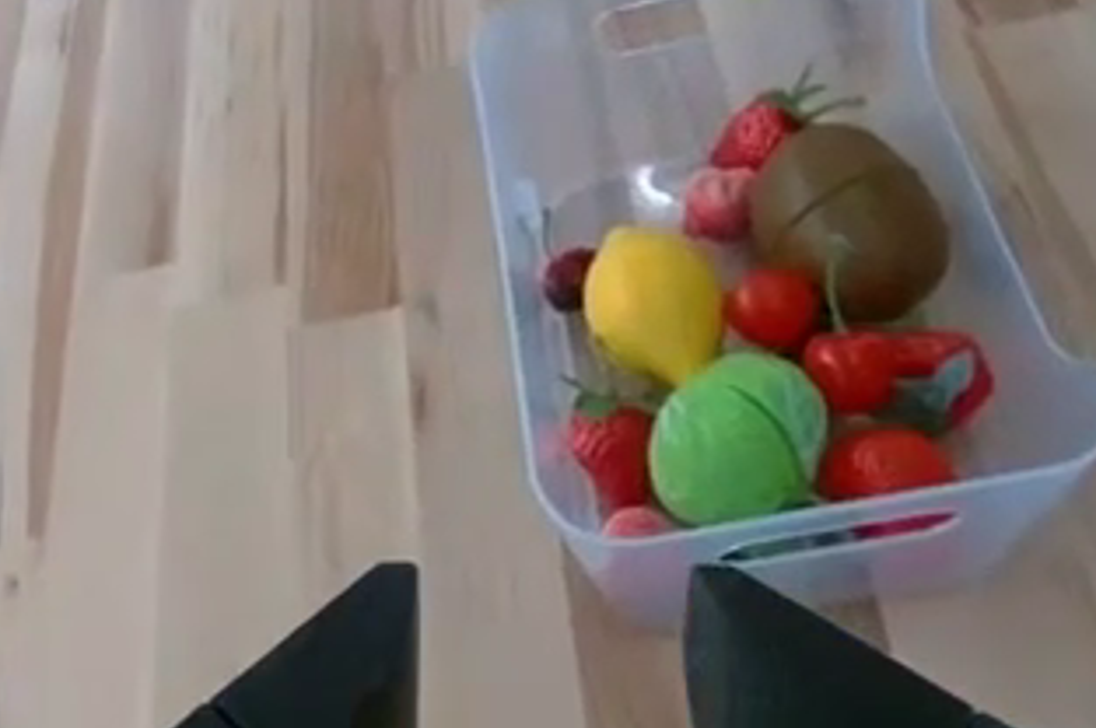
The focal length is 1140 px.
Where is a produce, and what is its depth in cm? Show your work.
Pixel: (737, 435)
Edge pixels: (653, 439), (824, 439)
Apparent size = 824 - 653 = 171 px
Real size ~ 4.6 cm
Distance = focal length * real size / apparent size = 1140 * 4.6 / 171 = 30.7 cm
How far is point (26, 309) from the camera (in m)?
0.446
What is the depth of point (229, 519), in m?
0.379
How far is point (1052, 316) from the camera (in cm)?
35.1
